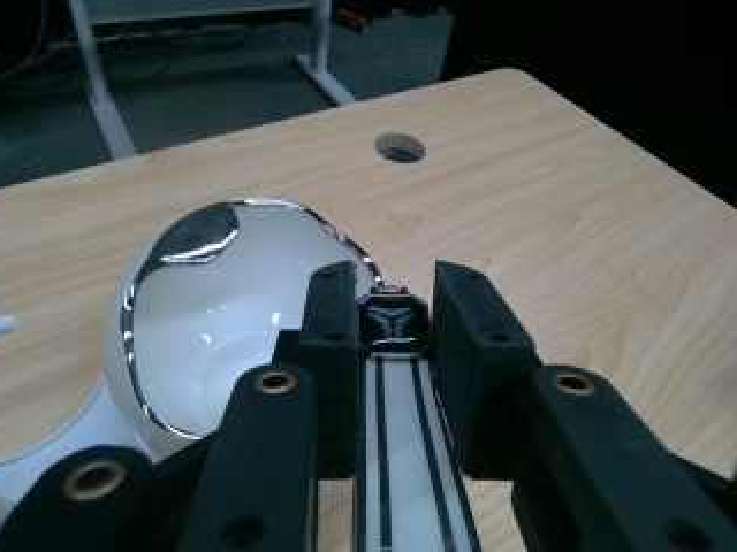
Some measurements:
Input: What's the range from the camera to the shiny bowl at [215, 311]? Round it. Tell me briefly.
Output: Approximately 27 cm.
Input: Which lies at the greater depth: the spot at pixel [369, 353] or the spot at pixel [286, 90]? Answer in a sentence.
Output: That's the spot at pixel [286, 90].
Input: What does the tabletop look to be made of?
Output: Light wood or wood-look laminate
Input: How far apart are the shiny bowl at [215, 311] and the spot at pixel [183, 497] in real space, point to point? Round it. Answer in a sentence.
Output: It comes to 21 cm.
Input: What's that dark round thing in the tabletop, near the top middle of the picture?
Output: It's a round hole cut through the tabletop, like a cable pass-through.
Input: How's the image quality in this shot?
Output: It's a bit soft and grainy, with the background quite dark.
